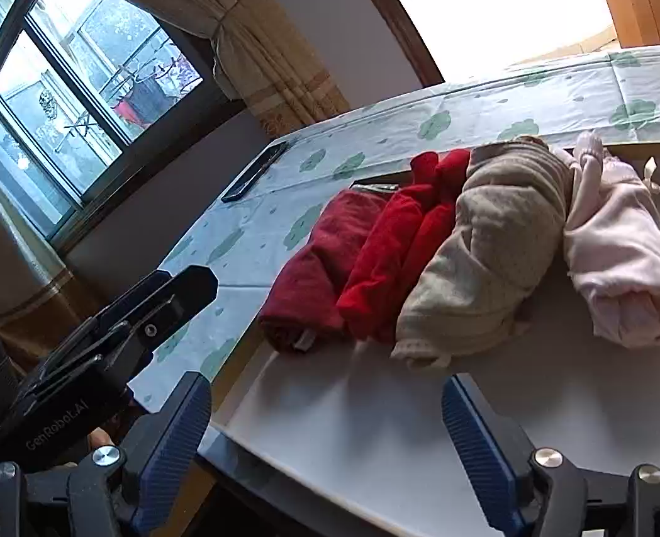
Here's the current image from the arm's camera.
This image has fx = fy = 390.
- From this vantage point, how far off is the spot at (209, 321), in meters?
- 0.476 m, roughly.
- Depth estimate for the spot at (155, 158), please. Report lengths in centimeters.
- The camera is 139.0 cm from the spot at (155, 158).
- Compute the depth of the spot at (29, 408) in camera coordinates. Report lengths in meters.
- Around 0.133 m.
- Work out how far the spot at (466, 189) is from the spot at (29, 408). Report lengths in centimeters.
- They're about 26.4 cm apart.
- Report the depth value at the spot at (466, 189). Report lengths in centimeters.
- Estimated at 21.8 cm.
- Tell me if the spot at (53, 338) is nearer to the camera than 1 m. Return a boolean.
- False
